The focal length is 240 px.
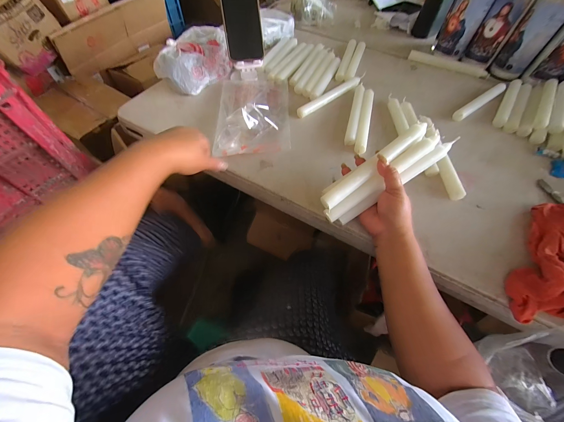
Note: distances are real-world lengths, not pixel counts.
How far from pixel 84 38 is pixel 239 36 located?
4.217 feet

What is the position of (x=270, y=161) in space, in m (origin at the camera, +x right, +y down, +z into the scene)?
(-0.022, -0.095, 0.455)

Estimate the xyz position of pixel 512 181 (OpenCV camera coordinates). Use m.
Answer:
(0.423, -0.054, 0.436)

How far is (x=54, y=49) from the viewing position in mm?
1159

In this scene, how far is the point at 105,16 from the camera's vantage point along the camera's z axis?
129.9 cm

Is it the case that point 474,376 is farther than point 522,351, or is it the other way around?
point 522,351

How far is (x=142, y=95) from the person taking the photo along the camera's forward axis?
597 mm

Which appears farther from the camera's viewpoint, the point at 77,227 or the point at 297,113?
the point at 297,113

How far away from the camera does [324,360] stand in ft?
0.81

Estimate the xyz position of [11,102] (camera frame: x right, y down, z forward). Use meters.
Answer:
(-0.452, -0.181, 0.397)

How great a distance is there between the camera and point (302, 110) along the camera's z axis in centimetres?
53.6

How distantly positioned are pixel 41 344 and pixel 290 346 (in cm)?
27.8

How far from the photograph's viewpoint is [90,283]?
0.22 metres

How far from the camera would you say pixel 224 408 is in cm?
16.9

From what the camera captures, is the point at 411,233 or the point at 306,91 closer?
the point at 411,233

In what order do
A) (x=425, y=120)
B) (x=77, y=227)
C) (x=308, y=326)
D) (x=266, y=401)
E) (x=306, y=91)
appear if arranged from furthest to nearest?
(x=306, y=91), (x=425, y=120), (x=308, y=326), (x=77, y=227), (x=266, y=401)

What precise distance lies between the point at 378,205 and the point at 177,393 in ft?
1.04

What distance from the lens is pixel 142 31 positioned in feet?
4.98

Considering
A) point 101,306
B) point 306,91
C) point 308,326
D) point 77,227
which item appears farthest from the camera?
point 306,91

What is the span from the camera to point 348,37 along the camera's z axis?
2.473 feet

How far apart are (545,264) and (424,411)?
0.986 feet

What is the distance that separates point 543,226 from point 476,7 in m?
0.57

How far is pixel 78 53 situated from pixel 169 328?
1462 millimetres
